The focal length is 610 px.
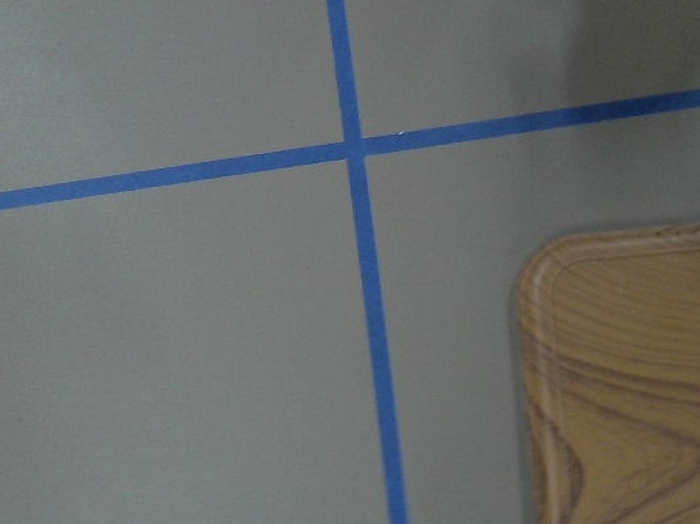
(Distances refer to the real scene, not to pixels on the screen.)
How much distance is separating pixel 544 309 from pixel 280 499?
172 millimetres

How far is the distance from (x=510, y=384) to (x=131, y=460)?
0.208 meters

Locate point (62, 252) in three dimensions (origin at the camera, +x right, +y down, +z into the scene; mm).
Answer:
(-161, -5, 339)

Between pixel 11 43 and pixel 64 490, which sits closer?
pixel 64 490

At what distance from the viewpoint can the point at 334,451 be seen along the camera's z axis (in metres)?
0.325

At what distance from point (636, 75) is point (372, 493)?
26.9 cm

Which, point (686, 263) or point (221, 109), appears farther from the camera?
point (221, 109)

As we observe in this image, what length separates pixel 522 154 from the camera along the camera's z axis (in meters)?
0.335

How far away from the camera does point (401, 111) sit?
339 mm

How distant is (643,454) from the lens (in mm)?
302

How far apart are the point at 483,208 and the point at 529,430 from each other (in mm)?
120

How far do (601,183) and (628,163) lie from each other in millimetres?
19

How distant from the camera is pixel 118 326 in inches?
13.18

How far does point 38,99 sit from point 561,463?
34.6cm

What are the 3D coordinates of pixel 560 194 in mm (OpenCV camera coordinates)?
(115, -37, 332)

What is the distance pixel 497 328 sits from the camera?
1.068 ft

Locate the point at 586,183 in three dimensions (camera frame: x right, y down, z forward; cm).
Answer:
(12.9, -4.3, 33.2)

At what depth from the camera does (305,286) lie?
333 millimetres

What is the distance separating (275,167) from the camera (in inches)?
13.35

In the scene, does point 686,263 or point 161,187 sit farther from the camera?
point 161,187

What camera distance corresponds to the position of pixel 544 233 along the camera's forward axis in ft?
1.085
